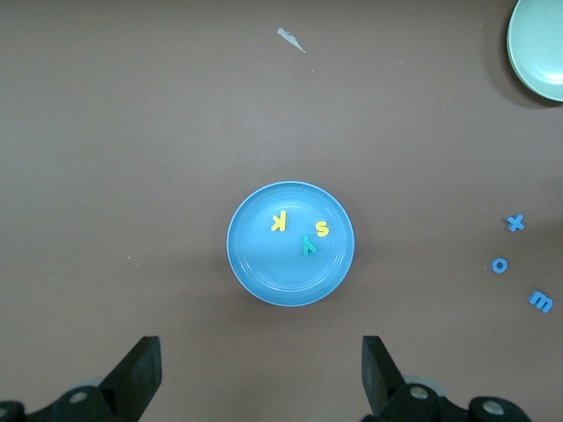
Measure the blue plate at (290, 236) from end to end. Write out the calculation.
Actual size ~ 19.7 cm
Edges: (246, 288), (335, 198)
Apparent size = sqrt((335 - 246)**2 + (288 - 198)**2) = 127 px
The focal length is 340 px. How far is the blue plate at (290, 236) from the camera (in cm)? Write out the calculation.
Distance from the camera = focal length * actual size / apparent size = 340 * 19.7 / 127 = 52.7 cm
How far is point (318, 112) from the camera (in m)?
0.533
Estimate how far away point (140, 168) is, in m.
0.536
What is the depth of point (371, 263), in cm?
55.8
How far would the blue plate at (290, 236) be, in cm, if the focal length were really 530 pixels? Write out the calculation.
Distance from the camera = focal length * actual size / apparent size = 530 * 19.7 / 127 = 82.2 cm
